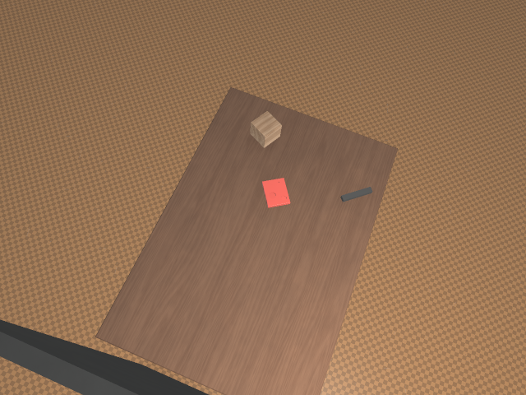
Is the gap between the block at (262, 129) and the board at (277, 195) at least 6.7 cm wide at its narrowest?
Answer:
Yes
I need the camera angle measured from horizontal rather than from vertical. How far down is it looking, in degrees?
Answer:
Around 66 degrees
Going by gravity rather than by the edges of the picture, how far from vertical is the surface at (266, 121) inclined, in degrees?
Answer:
Around 90 degrees
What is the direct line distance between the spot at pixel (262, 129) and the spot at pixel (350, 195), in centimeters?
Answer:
Around 28.5 cm
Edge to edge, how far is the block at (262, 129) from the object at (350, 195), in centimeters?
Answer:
Around 23.6 cm
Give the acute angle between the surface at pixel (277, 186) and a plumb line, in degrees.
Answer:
Around 90 degrees
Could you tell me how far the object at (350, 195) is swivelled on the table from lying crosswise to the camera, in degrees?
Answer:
Around 19 degrees
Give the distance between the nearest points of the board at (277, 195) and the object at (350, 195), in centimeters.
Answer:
Around 13.4 cm
